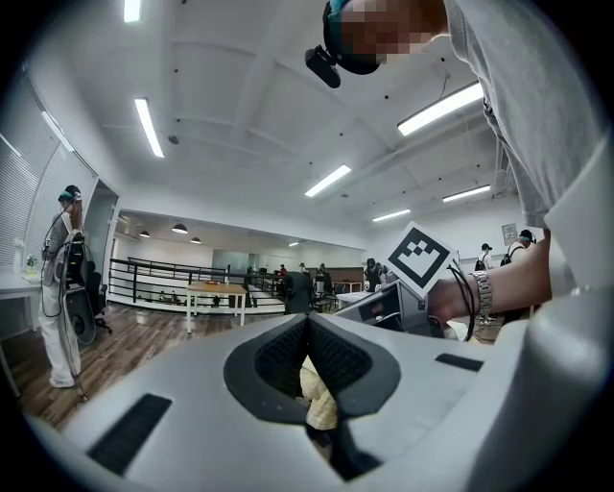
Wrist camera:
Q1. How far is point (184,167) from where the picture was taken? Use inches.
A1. I'd estimate 118.6 inches.

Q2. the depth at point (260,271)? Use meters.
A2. Depth: 5.909 meters.

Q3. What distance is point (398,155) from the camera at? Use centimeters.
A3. Approximately 271.7 centimeters.

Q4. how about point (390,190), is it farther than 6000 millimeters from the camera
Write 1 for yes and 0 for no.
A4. 0

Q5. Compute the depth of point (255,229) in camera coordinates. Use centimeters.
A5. The camera is 397.6 centimeters from point (255,229).

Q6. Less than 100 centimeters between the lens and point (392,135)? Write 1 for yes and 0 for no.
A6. 0

